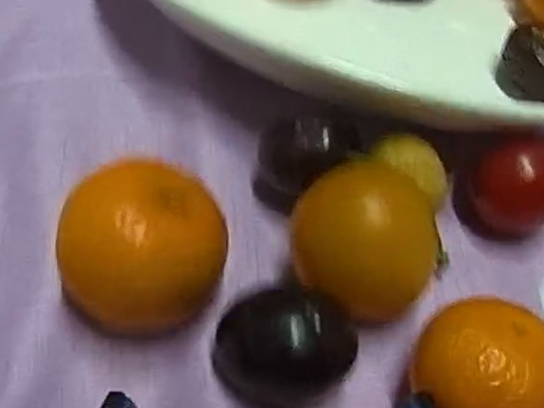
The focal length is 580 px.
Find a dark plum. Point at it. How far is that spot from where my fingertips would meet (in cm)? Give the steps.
Where the fingertips would meet: pixel (267, 406), depth ~ 13.1 cm
Dark plum: pixel (286, 346), depth ~ 11.8 cm
Ahead = object depth - fingertip depth = 11.8 - 13.1 = -1.3 cm
Right of the fingertips ~ 0.4 cm
Down from the fingertips ~ -1.6 cm
Total distance = sqrt(ahead**2 + right**2 + down**2) = sqrt((-1.3)**2 + 0.4**2 + (-1.6)**2) = 2.1 cm
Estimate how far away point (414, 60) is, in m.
0.197
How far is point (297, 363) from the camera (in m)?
0.118
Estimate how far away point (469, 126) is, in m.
0.159
